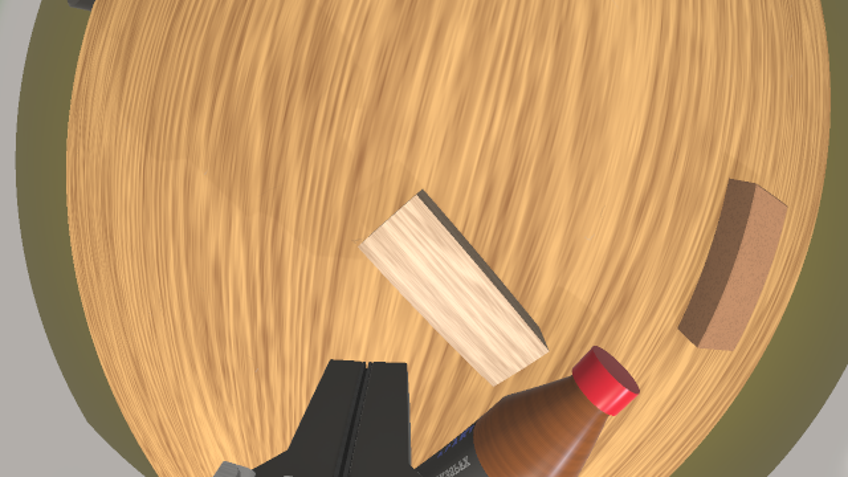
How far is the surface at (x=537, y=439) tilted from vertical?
37 deg
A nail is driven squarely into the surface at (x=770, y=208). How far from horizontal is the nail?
90 deg
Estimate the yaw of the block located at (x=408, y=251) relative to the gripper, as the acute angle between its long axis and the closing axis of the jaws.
49 deg
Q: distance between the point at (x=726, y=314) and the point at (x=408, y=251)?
158mm
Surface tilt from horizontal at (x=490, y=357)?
0 deg
